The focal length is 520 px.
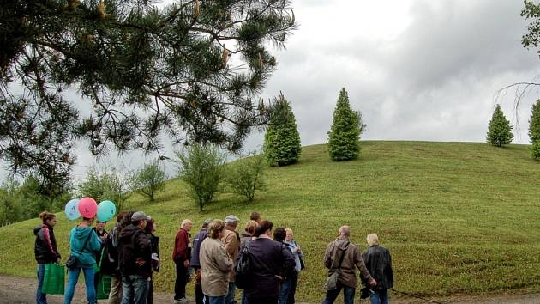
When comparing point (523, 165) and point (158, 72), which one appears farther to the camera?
point (523, 165)

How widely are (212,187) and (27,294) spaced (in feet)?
64.4

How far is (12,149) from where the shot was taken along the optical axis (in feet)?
26.0

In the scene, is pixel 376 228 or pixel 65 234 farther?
pixel 65 234

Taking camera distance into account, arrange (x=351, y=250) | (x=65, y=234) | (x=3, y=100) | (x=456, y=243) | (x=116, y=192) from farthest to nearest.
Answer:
1. (x=116, y=192)
2. (x=65, y=234)
3. (x=456, y=243)
4. (x=351, y=250)
5. (x=3, y=100)

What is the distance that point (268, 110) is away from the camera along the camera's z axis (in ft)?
25.0

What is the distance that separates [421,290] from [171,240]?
12267mm

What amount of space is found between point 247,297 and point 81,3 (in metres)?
3.97

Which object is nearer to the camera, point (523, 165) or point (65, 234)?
point (65, 234)

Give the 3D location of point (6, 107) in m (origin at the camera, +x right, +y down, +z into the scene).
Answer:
(-4.01, -0.67, 7.90)

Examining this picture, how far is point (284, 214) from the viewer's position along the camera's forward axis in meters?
27.9

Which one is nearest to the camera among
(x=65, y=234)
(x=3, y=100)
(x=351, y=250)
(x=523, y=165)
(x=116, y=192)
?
(x=3, y=100)

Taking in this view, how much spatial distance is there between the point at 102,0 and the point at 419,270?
1416 centimetres

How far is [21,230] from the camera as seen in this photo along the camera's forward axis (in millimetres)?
31875

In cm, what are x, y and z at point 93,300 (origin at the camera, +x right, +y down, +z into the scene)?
(-291, 243, 852)

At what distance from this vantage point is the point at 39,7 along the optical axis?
5465mm

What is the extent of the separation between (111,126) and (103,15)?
335 cm

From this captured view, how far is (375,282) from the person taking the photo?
9.33 metres

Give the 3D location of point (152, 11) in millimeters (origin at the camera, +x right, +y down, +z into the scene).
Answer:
(-1415, -1683, 6234)

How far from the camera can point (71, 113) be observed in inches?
334

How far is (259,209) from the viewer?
30.1 metres

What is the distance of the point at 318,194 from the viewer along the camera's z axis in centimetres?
3438

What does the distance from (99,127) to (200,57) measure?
90.7 inches
